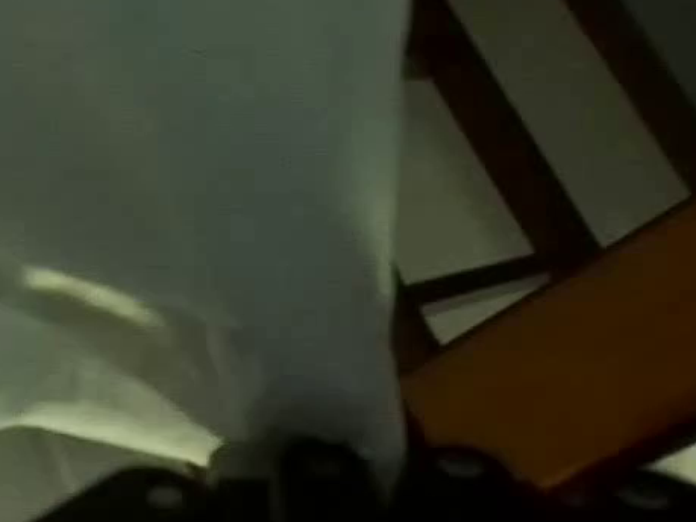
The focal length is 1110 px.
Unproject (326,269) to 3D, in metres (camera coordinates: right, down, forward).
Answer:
(-0.003, 0.001, 0.140)

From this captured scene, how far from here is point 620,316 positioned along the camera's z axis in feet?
1.980

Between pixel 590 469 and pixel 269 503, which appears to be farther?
pixel 590 469

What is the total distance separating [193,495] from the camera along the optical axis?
0.118 meters

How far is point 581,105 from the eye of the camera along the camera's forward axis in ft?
5.936

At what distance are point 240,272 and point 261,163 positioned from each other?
14 millimetres

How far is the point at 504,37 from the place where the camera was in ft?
5.811

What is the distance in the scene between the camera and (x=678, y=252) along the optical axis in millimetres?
583

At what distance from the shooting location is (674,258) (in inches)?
23.01

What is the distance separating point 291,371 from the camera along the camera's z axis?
0.142 m

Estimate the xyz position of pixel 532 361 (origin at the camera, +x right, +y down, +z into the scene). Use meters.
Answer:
(0.097, 0.055, 0.636)

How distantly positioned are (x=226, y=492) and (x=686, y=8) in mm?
1763

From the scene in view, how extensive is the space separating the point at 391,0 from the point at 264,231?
1.23 inches

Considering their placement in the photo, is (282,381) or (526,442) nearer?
(282,381)

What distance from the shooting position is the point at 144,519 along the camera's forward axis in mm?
112

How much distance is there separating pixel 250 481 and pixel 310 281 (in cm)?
2.6

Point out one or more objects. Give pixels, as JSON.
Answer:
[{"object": "towel", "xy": [111, 49]}]
